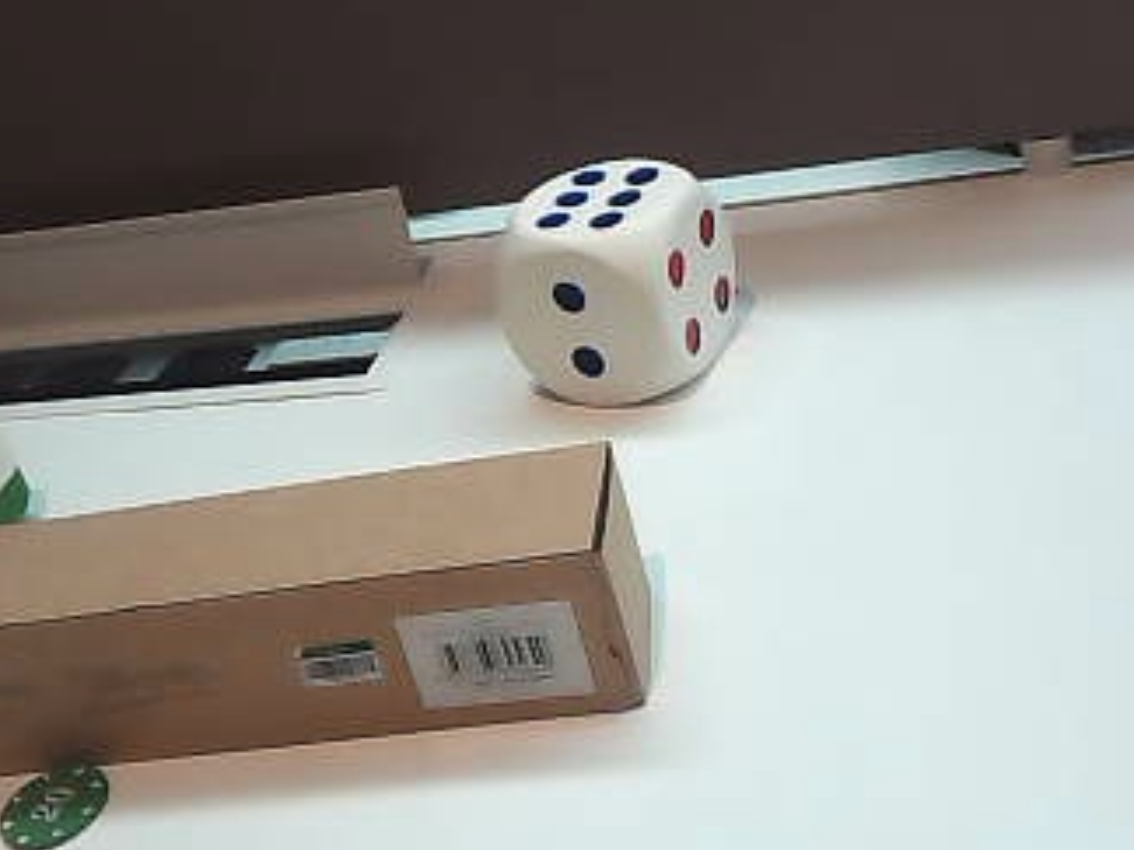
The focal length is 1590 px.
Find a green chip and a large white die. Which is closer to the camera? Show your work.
Green chip: pixel (57, 802), depth ≈ 55.9 cm
Large white die: pixel (617, 267), depth ≈ 64.7 cm
Depths: 55.9 < 64.7
Closer to the camera: green chip
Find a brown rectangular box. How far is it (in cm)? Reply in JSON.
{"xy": [463, 592], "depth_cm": 51.2}
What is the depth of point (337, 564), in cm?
52.4
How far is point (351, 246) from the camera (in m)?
0.832
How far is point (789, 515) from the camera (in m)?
0.598
